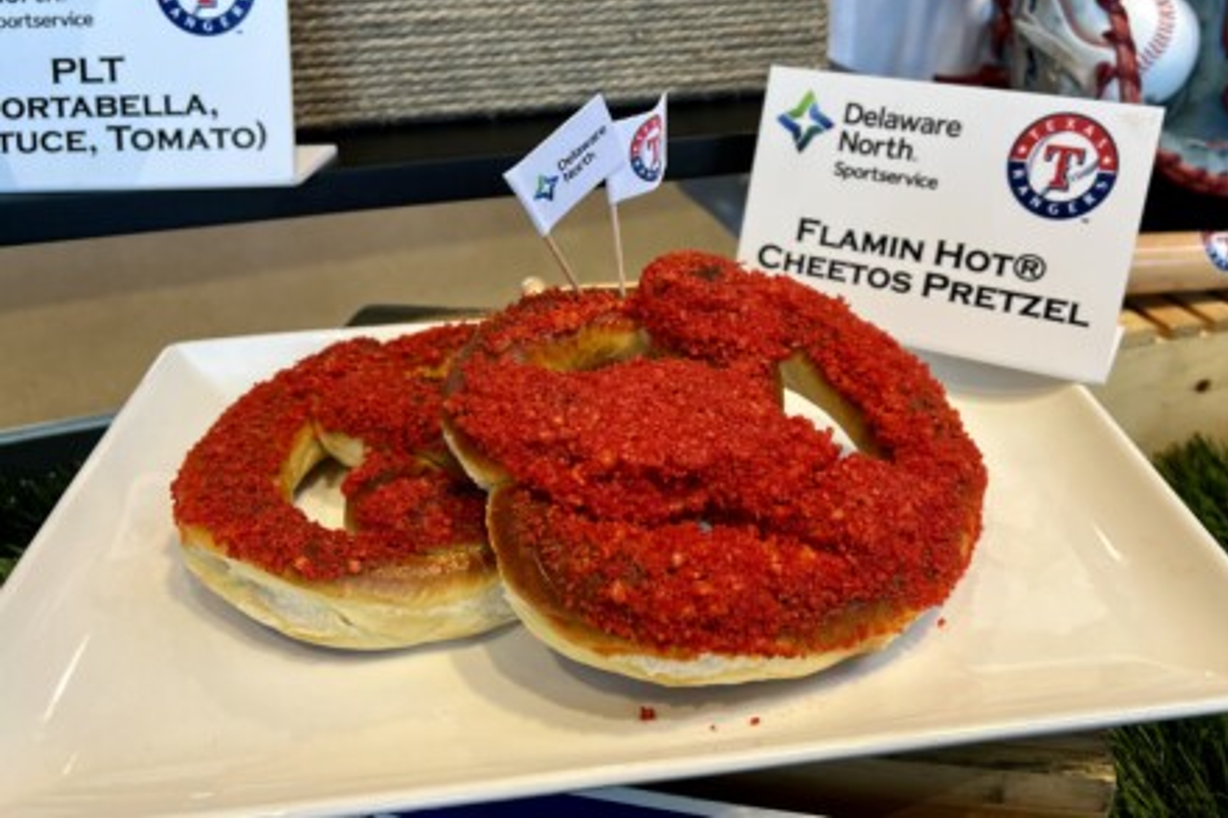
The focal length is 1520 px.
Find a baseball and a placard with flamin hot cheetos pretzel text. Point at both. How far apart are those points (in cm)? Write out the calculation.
Baseball: pixel (1162, 37), depth ≈ 90.7 cm
Placard with flamin hot cheetos pretzel text: pixel (955, 213), depth ≈ 70.9 cm
Gap across the image ≈ 19.9 cm
Depth gap = 90.7 - 70.9 = 19.8 cm
Total distance = sqrt(gap across the image^2 + depth gap^2) = sqrt(19.9^2 + 19.8^2) = 28.1 cm
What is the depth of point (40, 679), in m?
0.56
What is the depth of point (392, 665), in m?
0.58
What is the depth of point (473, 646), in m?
0.59
